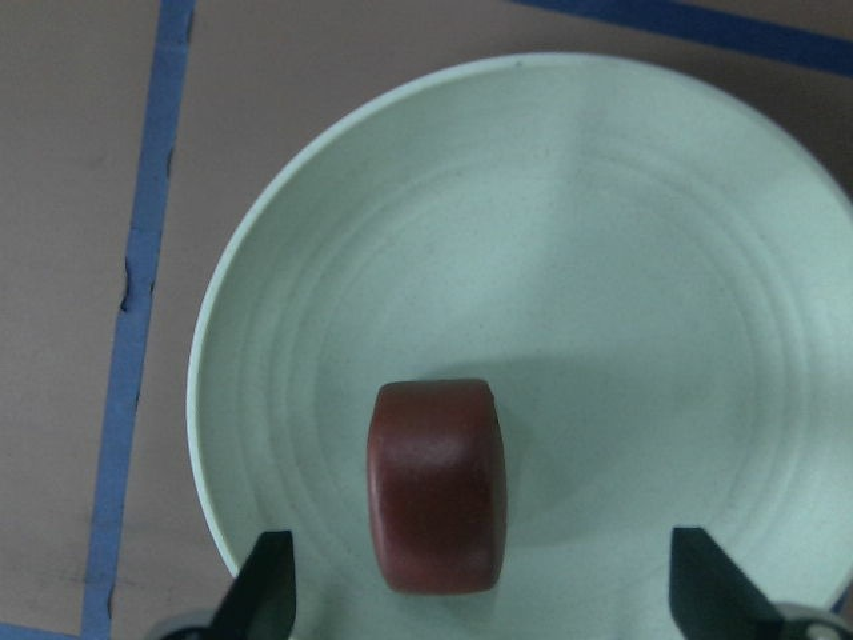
Q: The pale green plate located at (588, 234) is the target. How far do I shift sideways and vertically to align?
[1] 3.5 centimeters to the right; 8.1 centimeters up
[2] 3.5 centimeters to the left; 8.1 centimeters down
[3] 3.5 centimeters to the right; 8.1 centimeters down
[4] 3.5 centimeters to the left; 8.1 centimeters up
A: [1] 3.5 centimeters to the right; 8.1 centimeters up
Q: The pale green plate located at (588, 234) is how far from the camera?
[1] 6.3 centimeters
[2] 18.3 centimeters
[3] 9.0 centimeters
[4] 12.9 centimeters
A: [2] 18.3 centimeters
